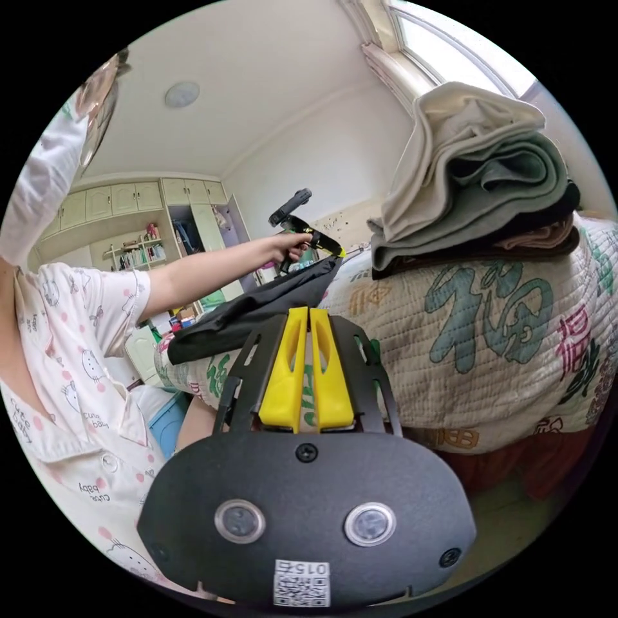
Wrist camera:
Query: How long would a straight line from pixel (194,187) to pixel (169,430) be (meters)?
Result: Estimated: 4.621m.
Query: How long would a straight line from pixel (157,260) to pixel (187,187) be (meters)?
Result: Estimated: 1.769m.
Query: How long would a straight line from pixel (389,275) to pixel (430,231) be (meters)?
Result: Estimated: 0.109m.
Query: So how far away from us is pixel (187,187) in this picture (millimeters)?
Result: That's 2881mm.
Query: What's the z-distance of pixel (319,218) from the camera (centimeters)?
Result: Somewhere near 316.0cm.
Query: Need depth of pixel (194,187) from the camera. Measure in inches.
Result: About 118.7in from the camera.
